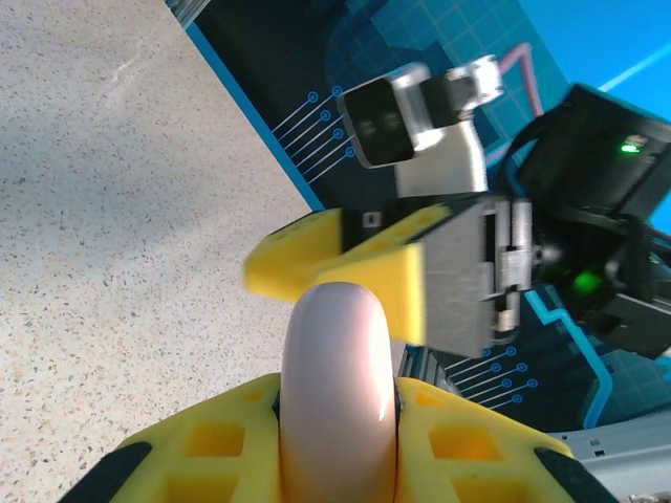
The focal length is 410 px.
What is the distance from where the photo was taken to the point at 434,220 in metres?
0.15

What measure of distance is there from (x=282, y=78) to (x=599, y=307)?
23.93 inches

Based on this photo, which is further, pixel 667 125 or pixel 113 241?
pixel 113 241

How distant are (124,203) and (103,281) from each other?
8.7 centimetres

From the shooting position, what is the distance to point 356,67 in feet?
2.11

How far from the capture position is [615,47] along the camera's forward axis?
1.760 ft

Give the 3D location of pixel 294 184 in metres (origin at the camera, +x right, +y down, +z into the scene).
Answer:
(-0.067, -0.107, 0.662)

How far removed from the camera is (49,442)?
23.5 cm

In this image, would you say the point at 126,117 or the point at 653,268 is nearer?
the point at 653,268

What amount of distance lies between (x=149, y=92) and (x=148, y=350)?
323 mm

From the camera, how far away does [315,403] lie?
6.5cm

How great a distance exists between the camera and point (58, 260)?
29.4cm

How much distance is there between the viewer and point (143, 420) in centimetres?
28.3

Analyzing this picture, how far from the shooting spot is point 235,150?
1.879ft

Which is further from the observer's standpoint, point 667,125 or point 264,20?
point 264,20

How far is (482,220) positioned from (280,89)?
1.997 feet

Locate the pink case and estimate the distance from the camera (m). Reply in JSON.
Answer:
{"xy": [338, 357], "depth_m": 0.067}

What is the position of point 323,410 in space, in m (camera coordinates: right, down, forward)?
(-0.002, 0.025, 0.064)
